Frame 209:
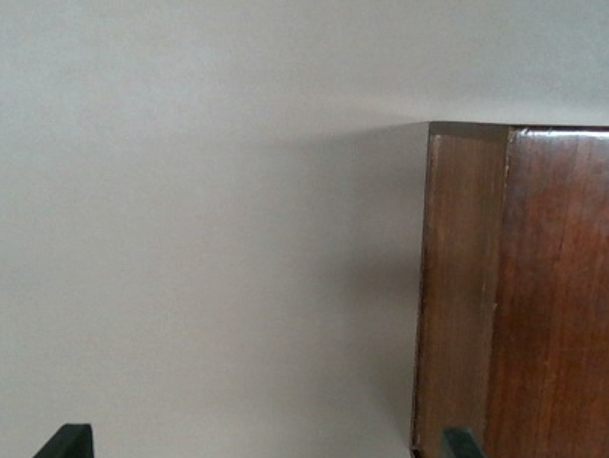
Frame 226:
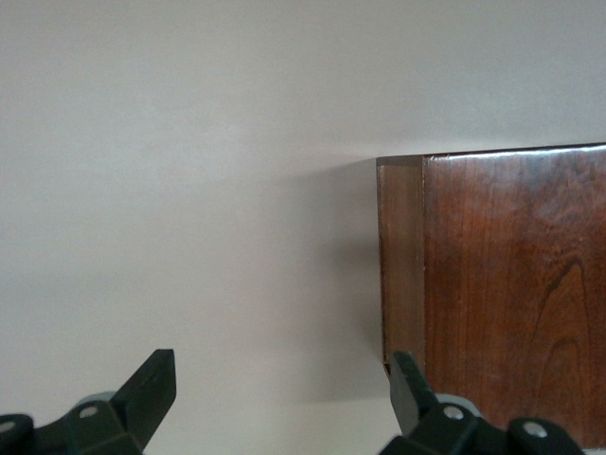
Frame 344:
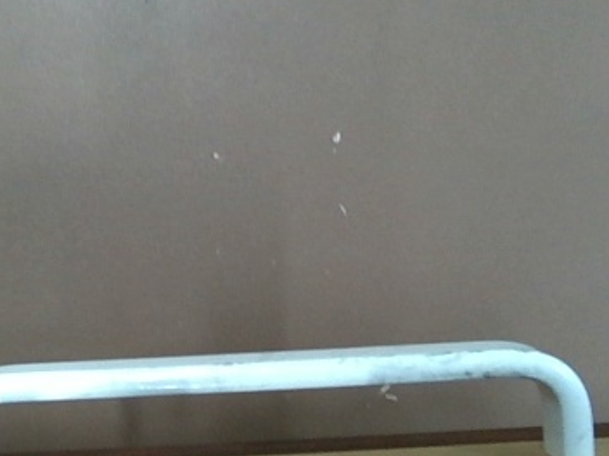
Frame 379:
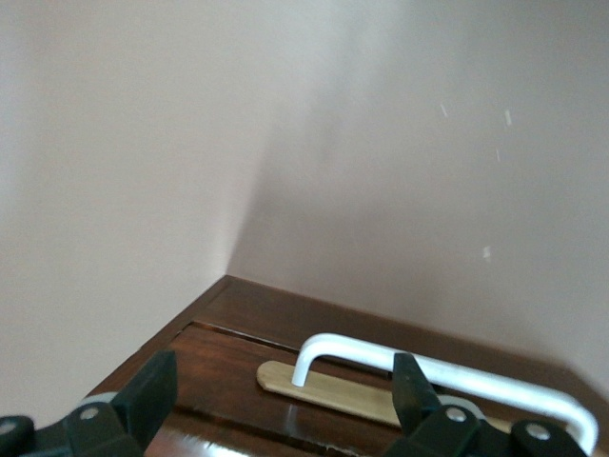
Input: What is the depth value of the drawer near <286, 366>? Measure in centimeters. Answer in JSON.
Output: {"value_cm": 22.9}
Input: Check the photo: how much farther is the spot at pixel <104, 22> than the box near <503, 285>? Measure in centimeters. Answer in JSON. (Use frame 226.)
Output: {"value_cm": 14.1}
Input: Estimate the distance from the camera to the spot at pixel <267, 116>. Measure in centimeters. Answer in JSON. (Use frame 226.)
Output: {"value_cm": 54.8}
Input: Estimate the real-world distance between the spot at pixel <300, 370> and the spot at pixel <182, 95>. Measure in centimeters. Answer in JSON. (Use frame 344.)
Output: {"value_cm": 16.1}
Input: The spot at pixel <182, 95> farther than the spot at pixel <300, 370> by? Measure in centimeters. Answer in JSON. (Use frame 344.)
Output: {"value_cm": 11.3}
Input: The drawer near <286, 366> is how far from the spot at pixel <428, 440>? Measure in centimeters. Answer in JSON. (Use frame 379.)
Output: {"value_cm": 15.0}
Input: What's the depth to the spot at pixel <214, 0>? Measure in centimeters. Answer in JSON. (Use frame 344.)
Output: {"value_cm": 29.9}
